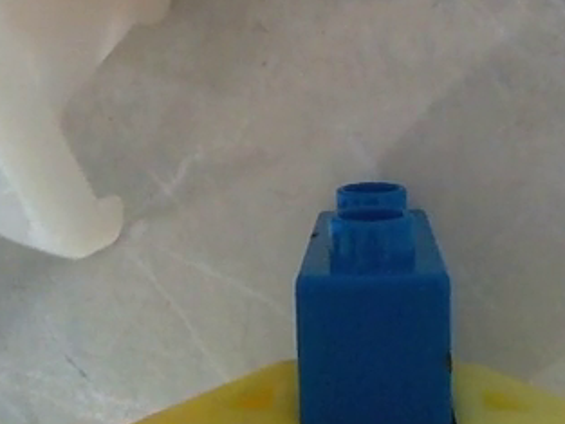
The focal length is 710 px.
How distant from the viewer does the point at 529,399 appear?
0.078 metres

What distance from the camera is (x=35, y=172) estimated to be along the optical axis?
0.212ft

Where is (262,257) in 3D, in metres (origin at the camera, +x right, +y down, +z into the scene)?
(-0.003, 0.007, 0.108)

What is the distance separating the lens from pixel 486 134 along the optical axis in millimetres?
96

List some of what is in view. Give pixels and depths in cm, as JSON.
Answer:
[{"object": "upright blue brick", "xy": [374, 332], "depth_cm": 7.2}]

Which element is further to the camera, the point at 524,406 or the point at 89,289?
the point at 89,289

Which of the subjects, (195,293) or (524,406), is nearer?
(524,406)

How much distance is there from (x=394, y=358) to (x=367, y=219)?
0.059 feet

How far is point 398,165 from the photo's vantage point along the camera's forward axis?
10.0 cm

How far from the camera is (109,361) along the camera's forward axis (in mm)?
118

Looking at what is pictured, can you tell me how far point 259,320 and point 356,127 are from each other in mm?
33

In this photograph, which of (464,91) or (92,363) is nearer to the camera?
(464,91)

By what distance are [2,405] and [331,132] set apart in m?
0.071

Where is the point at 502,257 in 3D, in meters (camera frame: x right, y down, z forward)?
(0.031, 0.006, 0.099)

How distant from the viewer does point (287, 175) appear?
104 millimetres

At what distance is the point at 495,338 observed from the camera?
4.01 inches

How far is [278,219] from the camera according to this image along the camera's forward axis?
0.106m
